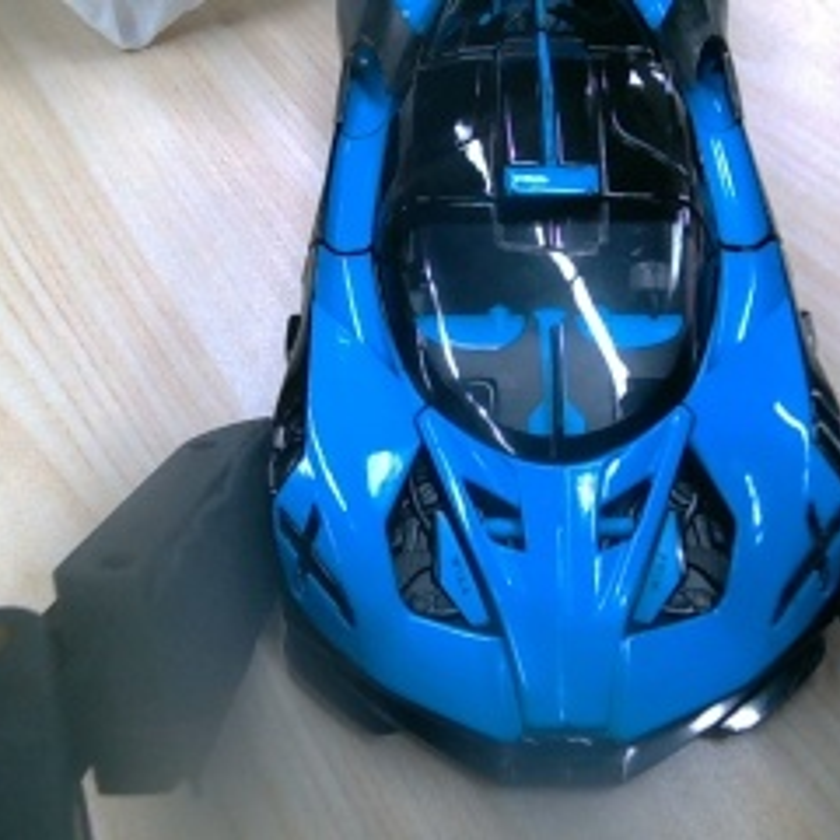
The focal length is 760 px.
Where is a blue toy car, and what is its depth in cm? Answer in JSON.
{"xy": [558, 470], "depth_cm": 8.7}
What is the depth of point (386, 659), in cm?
8.1
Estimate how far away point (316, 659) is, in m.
0.080
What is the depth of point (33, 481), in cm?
11.2
